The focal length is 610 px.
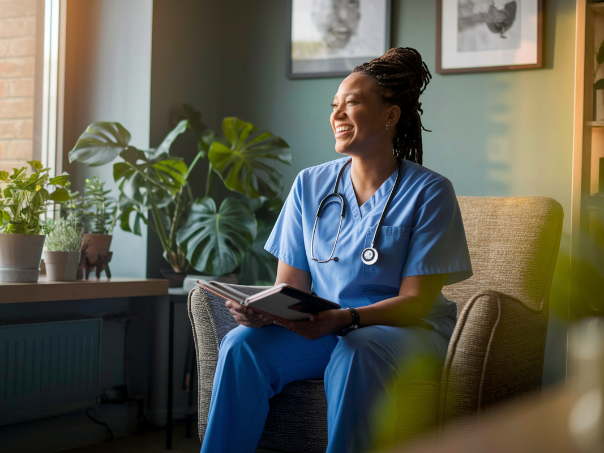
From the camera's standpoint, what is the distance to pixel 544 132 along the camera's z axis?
7.32 ft

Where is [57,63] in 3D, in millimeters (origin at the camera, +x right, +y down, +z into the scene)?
(-970, -645, 2410)

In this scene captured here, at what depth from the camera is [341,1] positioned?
2521 millimetres

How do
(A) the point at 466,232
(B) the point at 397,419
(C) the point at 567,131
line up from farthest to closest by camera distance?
1. (C) the point at 567,131
2. (A) the point at 466,232
3. (B) the point at 397,419

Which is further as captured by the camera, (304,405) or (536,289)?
(536,289)

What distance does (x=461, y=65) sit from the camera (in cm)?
233

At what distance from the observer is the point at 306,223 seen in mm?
1542

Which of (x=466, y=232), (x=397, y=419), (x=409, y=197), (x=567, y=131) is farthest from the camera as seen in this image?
(x=567, y=131)

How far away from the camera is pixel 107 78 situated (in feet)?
7.96

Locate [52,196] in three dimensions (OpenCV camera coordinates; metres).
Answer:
(-0.77, -0.09, 1.88)

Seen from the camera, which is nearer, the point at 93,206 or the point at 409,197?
the point at 409,197

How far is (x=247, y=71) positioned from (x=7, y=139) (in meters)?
1.04

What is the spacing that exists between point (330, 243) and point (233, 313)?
0.31m

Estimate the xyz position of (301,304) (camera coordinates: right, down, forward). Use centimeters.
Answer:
(0, 15, 117)

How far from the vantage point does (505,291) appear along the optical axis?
1662 millimetres

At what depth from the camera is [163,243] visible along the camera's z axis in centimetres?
226

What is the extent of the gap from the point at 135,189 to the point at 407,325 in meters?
1.20

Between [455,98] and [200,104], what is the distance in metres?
1.07

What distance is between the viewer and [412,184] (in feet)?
4.82

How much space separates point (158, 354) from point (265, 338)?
1.13 m

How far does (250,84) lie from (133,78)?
55 cm

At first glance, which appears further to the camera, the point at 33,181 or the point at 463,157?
the point at 463,157

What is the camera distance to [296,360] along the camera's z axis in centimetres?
132
